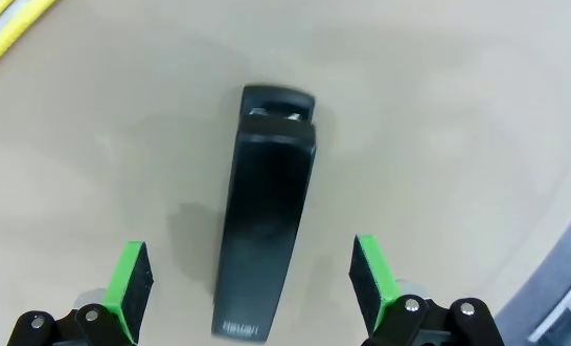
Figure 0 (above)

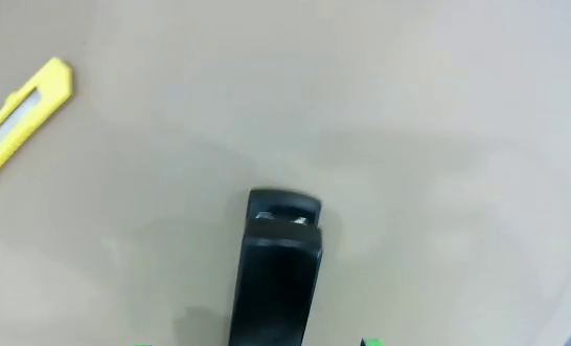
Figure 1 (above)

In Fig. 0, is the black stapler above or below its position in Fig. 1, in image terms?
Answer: above
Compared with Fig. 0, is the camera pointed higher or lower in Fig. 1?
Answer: higher
